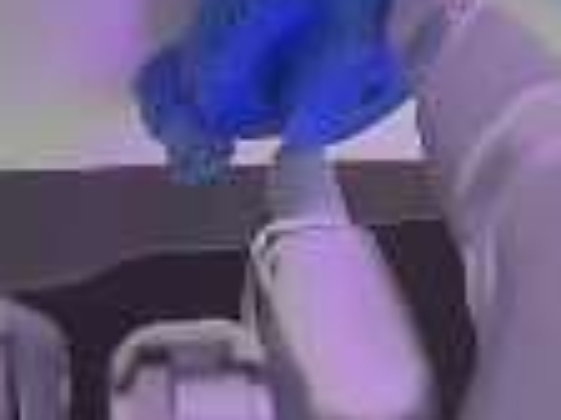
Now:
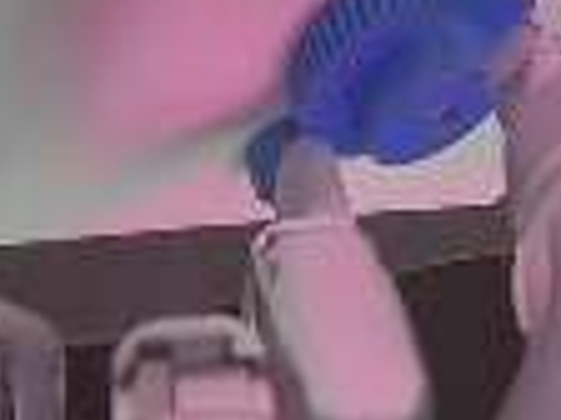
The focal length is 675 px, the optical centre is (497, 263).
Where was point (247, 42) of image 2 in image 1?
out of view
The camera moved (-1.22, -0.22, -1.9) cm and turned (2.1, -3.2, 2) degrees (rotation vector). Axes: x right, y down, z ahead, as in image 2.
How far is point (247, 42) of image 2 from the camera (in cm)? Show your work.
Match in image 1: out of view, so can't triangulate
Depth by eye ~ 13.0 cm
